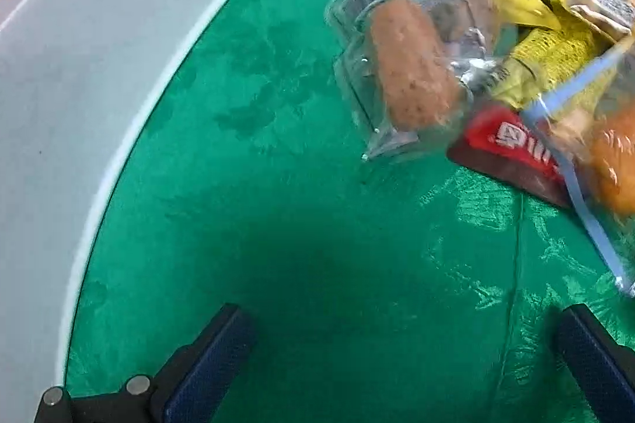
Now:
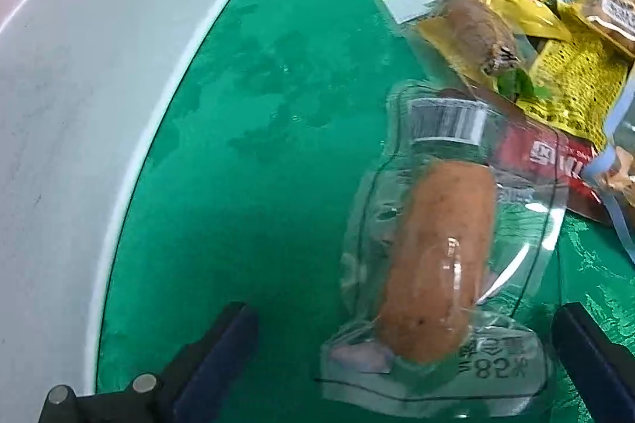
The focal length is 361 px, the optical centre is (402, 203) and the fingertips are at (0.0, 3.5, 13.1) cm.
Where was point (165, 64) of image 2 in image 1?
[169, 46]
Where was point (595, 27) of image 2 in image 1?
[581, 16]
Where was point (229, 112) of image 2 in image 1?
[220, 90]
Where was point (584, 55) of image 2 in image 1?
[570, 43]
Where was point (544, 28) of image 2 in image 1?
[531, 17]
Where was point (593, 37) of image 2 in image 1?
[582, 27]
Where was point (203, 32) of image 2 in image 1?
[208, 19]
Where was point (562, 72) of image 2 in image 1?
[542, 58]
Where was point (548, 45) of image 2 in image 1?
[533, 33]
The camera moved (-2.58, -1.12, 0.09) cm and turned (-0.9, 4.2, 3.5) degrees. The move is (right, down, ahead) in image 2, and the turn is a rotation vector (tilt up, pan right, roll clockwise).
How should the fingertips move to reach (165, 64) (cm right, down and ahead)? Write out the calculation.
Match in image 1: (169, 46)
Lens distortion: too large to triangulate
Depth ~ 14.0 cm
Right of the camera ~ -11.7 cm
Down from the camera ~ -6.9 cm
From the fingertips = (right, down, depth) - fingertips = (-11.7, -6.9, 14.0) - (0.0, 3.5, 13.1) = (-11.7, -10.4, 0.9) cm
Between the fingers? no
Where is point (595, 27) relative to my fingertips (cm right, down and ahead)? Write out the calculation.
Match in image 1: (581, 16)
Lens distortion: too large to triangulate
Depth ~ 15.0 cm
Right of the camera ~ 9.9 cm
Down from the camera ~ -9.1 cm
From the fingertips = (right, down, depth) - fingertips = (9.9, -9.1, 15.0) - (0.0, 3.5, 13.1) = (9.9, -12.6, 1.9) cm
Between the fingers? no
